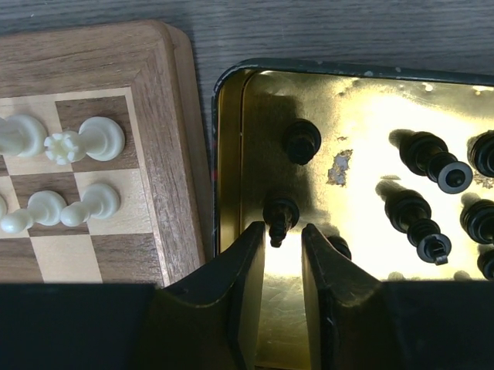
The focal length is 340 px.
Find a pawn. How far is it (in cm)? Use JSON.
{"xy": [97, 206], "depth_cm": 13.7}
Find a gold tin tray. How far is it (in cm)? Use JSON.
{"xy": [363, 102], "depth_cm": 14.8}
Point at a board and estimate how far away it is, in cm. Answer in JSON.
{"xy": [110, 71], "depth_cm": 13.0}
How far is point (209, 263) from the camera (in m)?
0.095
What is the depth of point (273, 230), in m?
0.141
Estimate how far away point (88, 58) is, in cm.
13.0
